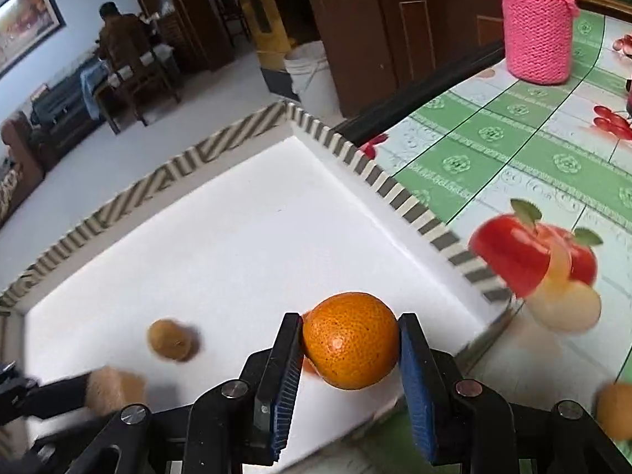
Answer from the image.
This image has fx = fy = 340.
### What's the smaller orange located at (351, 332)'s width?
That'd be about 0.031 m.

### Which of the two, the pink-sleeved container or the smaller orange located at (351, 332), is further from the camera?
It would be the pink-sleeved container.

### If I drew a straight line from the smaller orange located at (351, 332) to the pink-sleeved container located at (539, 7), how long would it be?
About 0.330 m.

